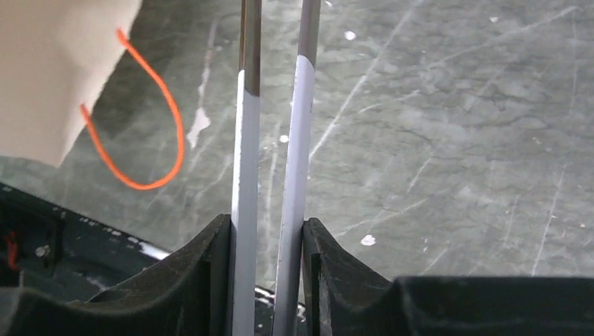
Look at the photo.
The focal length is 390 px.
Prompt: Depth to pixel <335, 222>, please.
Response: 318 millimetres

Prompt: Looking at this photo, is pixel <199, 223> or pixel <549, 212> farther from where the picture was taken?
Response: pixel <199, 223>

Prompt: Give an estimate of the distance between pixel <199, 223> and pixel <29, 61>.
Response: 211 millimetres

